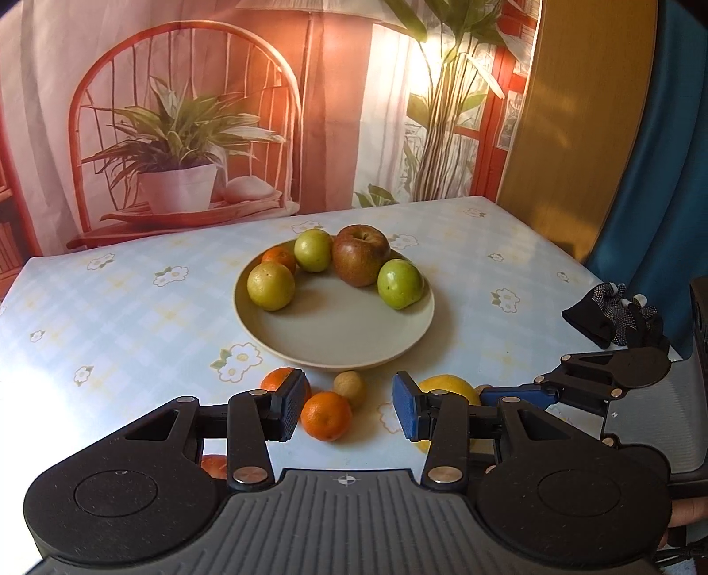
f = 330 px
- Looking at this photo, would you say point (x=336, y=116) is nearer to the camera than point (x=209, y=288)? Reply YES or NO.
- NO
- is point (x=189, y=522) closer than 3 cm to the camera
Reply YES or NO.
- NO
- camera distance: point (x=549, y=357) less than point (x=140, y=378)? Reply YES or NO.
- NO
- Looking at this photo, what's the depth of point (x=219, y=349)?
- ~28.5 cm
- what is distance of point (x=117, y=331) to the camera
- ~28.5 cm
- how far is point (x=189, y=522) from point (x=140, y=378) in real life
- ~26.0 cm
